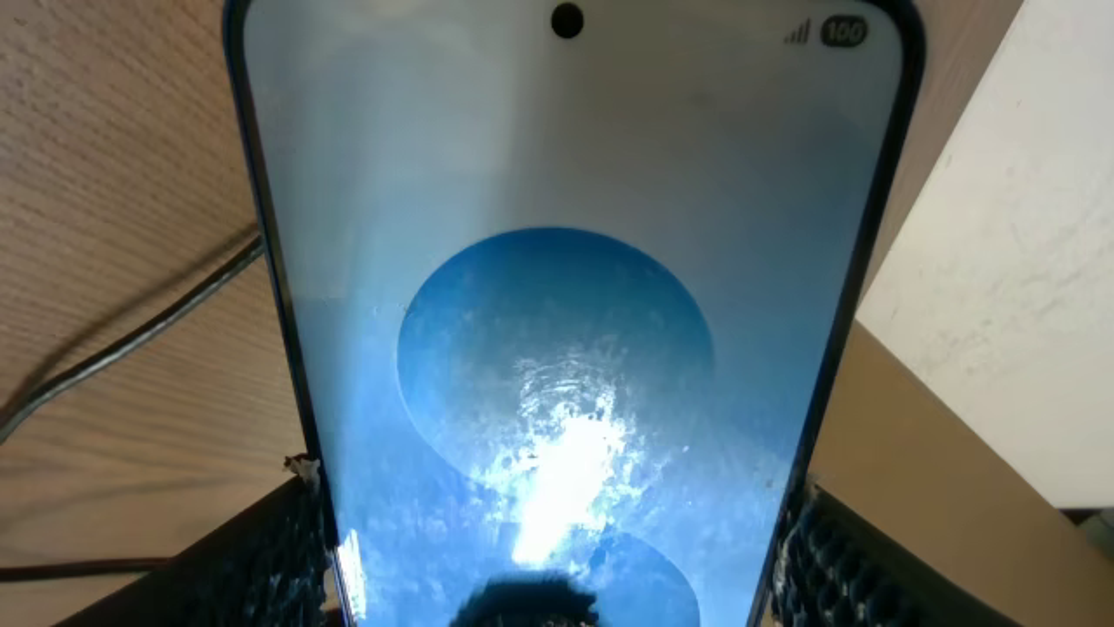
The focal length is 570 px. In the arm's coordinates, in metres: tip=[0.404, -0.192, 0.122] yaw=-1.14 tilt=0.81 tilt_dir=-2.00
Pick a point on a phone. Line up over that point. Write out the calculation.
Phone: at (570, 182)
Going straight down, the gripper lands at: (555, 513)
Gap right in the picture ≈ 0.019 m
Gap up in the picture ≈ 0.045 m
Picture right, in the arm's axes = (cos(yaw), sin(yaw)) = (cos(-1.14), sin(-1.14)) = (0.418, -0.909)
Picture up, in the arm's axes = (-sin(yaw), cos(yaw)) = (0.909, 0.418)
Move = gap right * picture right + gap up * picture up = 0.019 * (0.418, -0.909) + 0.045 * (0.909, 0.418) = (0.049, 0.002) m
Goal = tip + move = (0.404, -0.192) + (0.049, 0.002) = (0.453, -0.190) m
Distance to move = sqrt(0.049^2 + 0.002^2) = 0.049 m
Lined up to begin with (within 0.02 m)? 0.049 >= 0.02, so no
